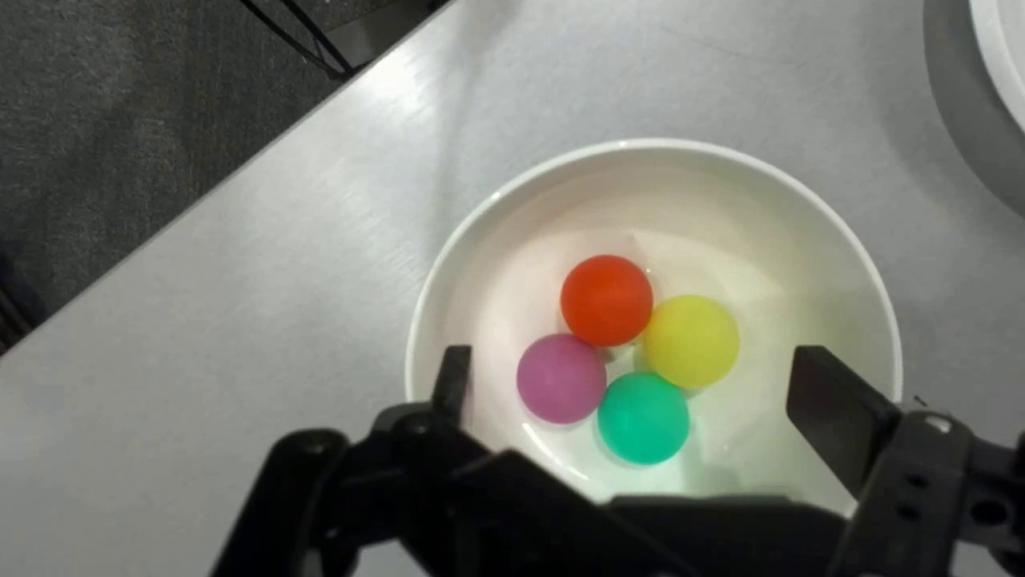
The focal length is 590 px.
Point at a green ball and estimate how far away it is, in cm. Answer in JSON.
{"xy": [644, 417], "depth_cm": 23.7}
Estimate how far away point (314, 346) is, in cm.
30.3
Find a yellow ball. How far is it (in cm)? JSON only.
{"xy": [691, 341], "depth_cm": 23.9}
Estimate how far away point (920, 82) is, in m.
0.255
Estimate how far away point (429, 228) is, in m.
0.287
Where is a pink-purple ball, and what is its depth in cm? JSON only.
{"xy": [562, 379], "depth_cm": 24.4}
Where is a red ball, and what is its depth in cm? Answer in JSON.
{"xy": [605, 301], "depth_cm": 24.0}
